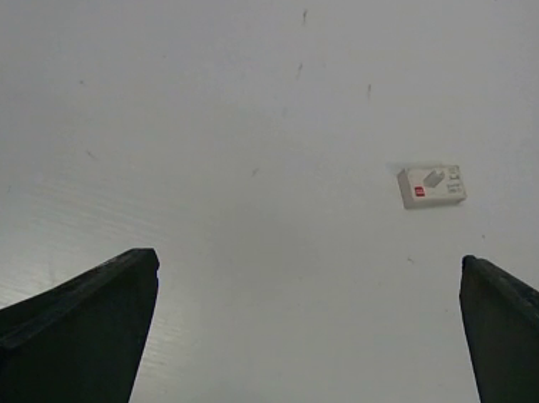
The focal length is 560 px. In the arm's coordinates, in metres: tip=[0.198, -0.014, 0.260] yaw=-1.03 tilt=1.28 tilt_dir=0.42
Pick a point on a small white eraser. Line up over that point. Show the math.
Small white eraser: at (428, 184)
Going straight down, the gripper lands at: (181, 356)
Offset right in the image ≈ 0.183 m
Offset up in the image ≈ 0.145 m
Image right, in the arm's axes = (cos(yaw), sin(yaw)) = (cos(-1.03), sin(-1.03)) = (0.515, -0.857)
Image up, in the arm's axes = (-sin(yaw), cos(yaw)) = (0.857, 0.515)
Move = offset right × image right + offset up × image up = 0.183 × (0.515, -0.857) + 0.145 × (0.857, 0.515) = (0.219, -0.082) m
Target = tip + move = (0.198, -0.014) + (0.219, -0.082) = (0.417, -0.096) m
Distance to move = √(0.219² + (-0.082)²) = 0.234 m
Already lined up (within 0.02 m)? 0.234 ≥ 0.02, so no
